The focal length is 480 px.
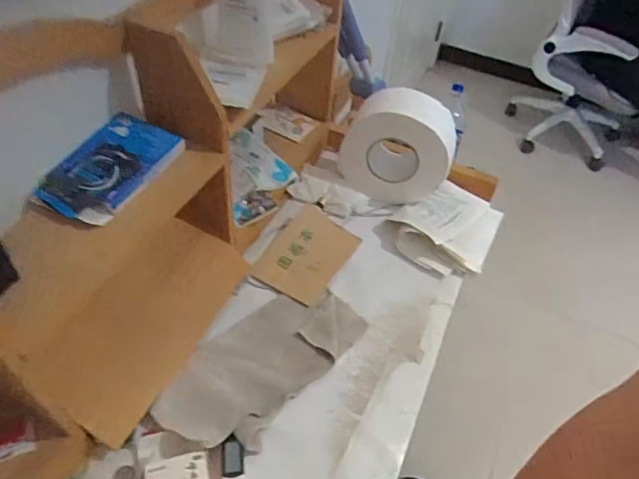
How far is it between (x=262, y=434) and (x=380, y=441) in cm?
16.9

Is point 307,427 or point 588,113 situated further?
point 588,113

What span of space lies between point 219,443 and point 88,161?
1.260 ft

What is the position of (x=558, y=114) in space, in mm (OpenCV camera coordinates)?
(1101, -577, 2224)

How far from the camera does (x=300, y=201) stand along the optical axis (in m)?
0.971

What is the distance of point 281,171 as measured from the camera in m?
0.831

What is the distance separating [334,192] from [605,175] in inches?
71.78

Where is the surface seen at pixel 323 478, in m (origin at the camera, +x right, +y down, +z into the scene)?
(0.005, 0.314, 0.632)

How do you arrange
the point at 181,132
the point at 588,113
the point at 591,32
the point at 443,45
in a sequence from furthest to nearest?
the point at 443,45
the point at 588,113
the point at 591,32
the point at 181,132

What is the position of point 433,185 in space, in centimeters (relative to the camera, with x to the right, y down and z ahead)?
(22.4, -10.6, 94.7)

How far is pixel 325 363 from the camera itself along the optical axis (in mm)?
730

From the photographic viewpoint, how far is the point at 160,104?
64.6cm

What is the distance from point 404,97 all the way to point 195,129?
0.399 metres

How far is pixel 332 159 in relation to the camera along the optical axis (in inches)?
43.48

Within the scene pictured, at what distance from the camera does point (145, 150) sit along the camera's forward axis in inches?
23.90

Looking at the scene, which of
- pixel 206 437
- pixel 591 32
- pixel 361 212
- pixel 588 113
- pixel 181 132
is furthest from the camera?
pixel 588 113

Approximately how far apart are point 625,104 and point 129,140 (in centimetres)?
220.4

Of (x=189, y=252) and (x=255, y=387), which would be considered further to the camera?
(x=189, y=252)

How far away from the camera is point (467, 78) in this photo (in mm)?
2705

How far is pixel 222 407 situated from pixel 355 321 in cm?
24.9

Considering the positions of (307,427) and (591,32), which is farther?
(591,32)

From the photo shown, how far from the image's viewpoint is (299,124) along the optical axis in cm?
99.9

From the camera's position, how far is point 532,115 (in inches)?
89.86
